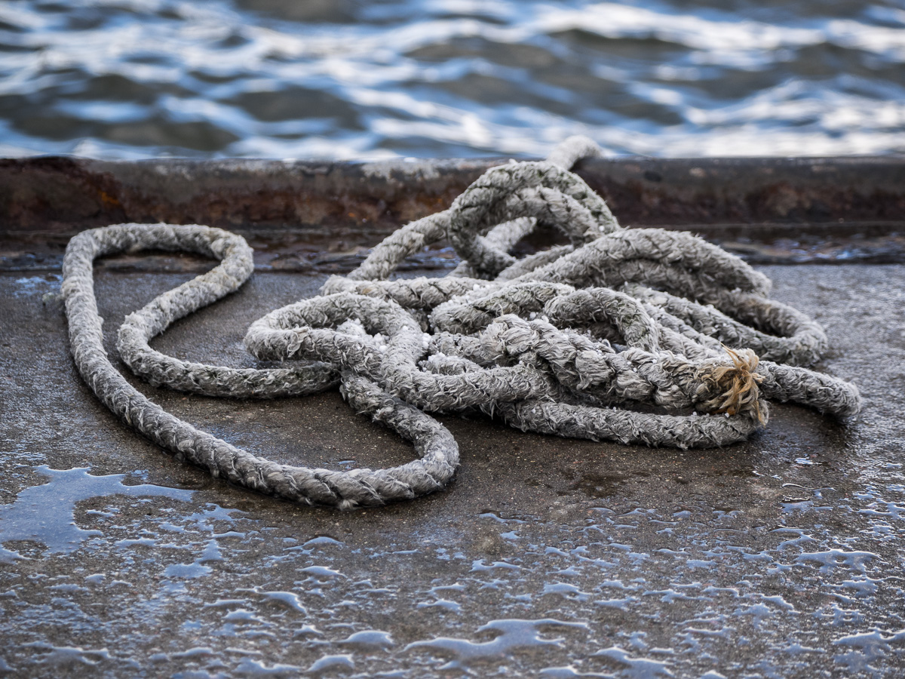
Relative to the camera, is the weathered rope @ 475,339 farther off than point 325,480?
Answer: yes
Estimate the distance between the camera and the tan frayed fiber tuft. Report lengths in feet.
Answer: 4.3ft
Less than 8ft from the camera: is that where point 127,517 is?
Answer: yes
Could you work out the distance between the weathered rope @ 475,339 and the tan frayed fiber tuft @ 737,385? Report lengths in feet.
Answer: 0.9ft
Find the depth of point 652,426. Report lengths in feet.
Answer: 4.4ft
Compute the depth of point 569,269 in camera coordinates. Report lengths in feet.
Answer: 5.0ft
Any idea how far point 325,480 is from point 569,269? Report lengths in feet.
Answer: 1.5ft
